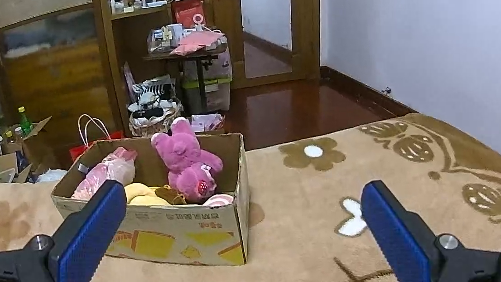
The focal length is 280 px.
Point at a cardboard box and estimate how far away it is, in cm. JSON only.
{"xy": [190, 235], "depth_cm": 27.4}
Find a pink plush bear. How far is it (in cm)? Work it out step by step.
Location: (190, 165)
Opposite edges: (161, 133), (213, 193)
Size in the image = sqrt((213 - 161)**2 + (193 - 133)**2) = 79 px
Physical size ~ 10.7 cm
Distance = focal length * physical size / size in the image = 280 * 10.7 / 79 = 37.9 cm
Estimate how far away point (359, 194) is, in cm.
37.9
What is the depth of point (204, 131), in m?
1.29
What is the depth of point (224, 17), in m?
1.89
